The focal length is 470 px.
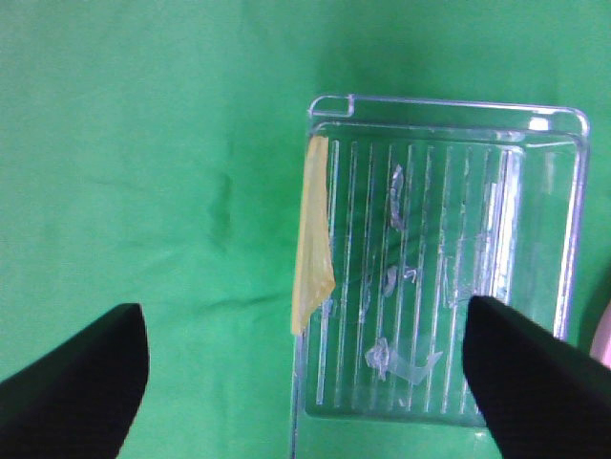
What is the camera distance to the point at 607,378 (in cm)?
8.1

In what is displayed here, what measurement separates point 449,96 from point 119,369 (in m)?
0.228

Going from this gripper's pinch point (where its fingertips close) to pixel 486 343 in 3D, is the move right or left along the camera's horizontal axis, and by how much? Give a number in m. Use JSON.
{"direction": "right", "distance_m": 0.042}

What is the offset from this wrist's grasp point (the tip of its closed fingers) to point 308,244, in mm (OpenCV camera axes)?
(3, -15, 103)

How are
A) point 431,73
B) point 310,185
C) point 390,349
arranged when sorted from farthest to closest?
point 390,349 > point 431,73 > point 310,185

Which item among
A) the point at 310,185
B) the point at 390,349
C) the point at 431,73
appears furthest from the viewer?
the point at 390,349

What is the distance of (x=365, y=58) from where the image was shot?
0.871 feet

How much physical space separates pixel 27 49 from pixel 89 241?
0.112 meters

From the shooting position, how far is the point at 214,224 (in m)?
0.278

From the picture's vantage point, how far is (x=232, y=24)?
0.263 metres

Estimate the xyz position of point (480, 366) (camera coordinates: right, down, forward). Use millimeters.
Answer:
(42, 37, 112)

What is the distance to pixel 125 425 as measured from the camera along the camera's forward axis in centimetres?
10.6

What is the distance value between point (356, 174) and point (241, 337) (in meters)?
0.120

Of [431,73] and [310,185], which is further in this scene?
[431,73]

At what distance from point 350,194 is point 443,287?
79mm

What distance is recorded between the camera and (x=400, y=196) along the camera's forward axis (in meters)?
0.276

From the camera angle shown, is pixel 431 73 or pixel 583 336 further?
pixel 583 336

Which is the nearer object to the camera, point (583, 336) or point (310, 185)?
point (310, 185)

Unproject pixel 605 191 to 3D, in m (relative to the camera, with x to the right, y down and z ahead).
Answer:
(0.176, -0.010, 0.276)

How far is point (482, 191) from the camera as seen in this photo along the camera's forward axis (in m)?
0.276

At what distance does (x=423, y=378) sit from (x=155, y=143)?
0.698ft

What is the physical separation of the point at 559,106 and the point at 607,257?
0.308 feet

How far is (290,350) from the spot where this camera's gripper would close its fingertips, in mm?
177

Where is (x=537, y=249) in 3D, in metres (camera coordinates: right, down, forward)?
(0.138, 0.024, 0.280)

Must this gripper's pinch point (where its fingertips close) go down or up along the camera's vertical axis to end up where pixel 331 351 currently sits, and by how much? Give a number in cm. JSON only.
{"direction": "down", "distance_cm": 5.5}

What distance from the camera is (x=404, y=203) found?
0.277 metres

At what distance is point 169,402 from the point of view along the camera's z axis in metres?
0.293
